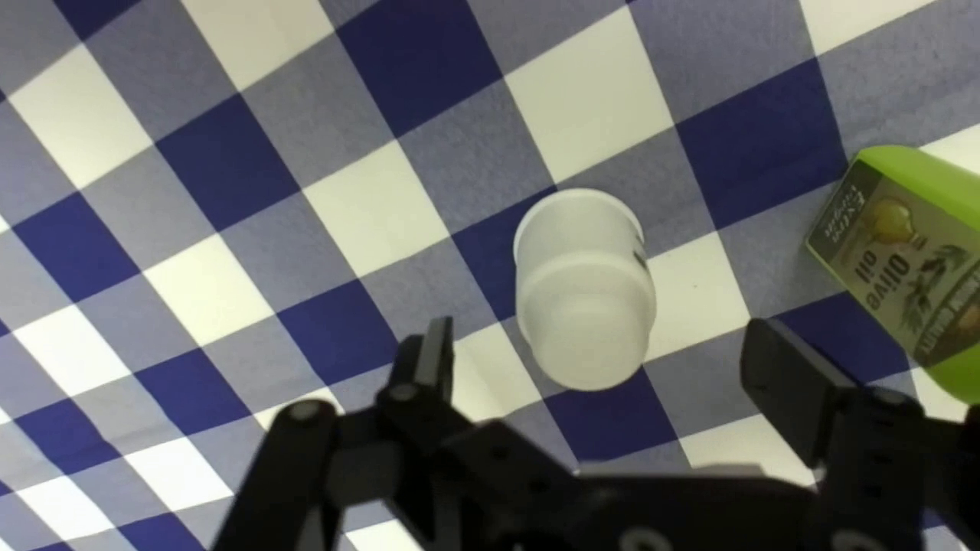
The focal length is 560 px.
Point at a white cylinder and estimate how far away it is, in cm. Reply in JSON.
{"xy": [585, 307], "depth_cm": 14.6}
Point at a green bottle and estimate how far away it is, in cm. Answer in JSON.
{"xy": [916, 263], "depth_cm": 13.5}
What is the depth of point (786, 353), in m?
0.141
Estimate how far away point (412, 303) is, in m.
0.232
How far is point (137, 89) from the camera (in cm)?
21.0
